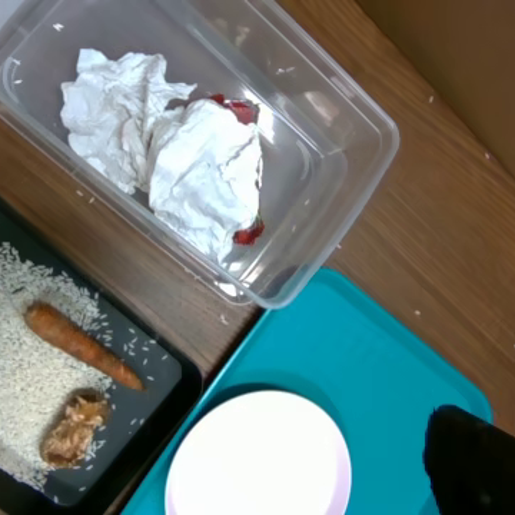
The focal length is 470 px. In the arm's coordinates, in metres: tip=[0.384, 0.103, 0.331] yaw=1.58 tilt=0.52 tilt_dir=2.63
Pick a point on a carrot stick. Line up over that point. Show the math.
Carrot stick: at (50, 324)
Spot straight below the gripper: (103, 293)
Error right in the image ≈ -0.044 m
Error up in the image ≈ -0.023 m
Image right, in the arm's axes = (cos(yaw), sin(yaw)) = (cos(1.58), sin(1.58)) = (-0.009, 1.000)
Image up, in the arm's axes = (-sin(yaw), cos(yaw)) = (-1.000, -0.009)
Move = error right × image right + error up × image up = -0.044 × (-0.009, 1.000) + (-0.023) × (-1.000, -0.009) = (0.023, -0.044) m
Goal = tip + move = (0.384, 0.103) + (0.023, -0.044) = (0.407, 0.059) m
Length of the move = √(0.023² + (-0.044)²) = 0.050 m
Lined up already (within 0.02 m)? 0.050 ≥ 0.02, so no
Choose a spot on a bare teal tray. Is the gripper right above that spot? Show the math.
Bare teal tray: at (329, 351)
Spot straight below the gripper: (103, 293)
Error right in the image ≈ 0.225 m
Error up in the image ≈ -0.062 m
Image right, in the arm's axes = (cos(yaw), sin(yaw)) = (cos(1.58), sin(1.58)) = (-0.009, 1.000)
Image up, in the arm's axes = (-sin(yaw), cos(yaw)) = (-1.000, -0.009)
Move = error right × image right + error up × image up = 0.225 × (-0.009, 1.000) + (-0.062) × (-1.000, -0.009) = (0.060, 0.226) m
Goal = tip + move = (0.384, 0.103) + (0.060, 0.226) = (0.444, 0.329) m
Length of the move = √(0.060² + 0.226²) = 0.234 m
Lined up (within 0.02 m)? 0.234 ≥ 0.02, so no
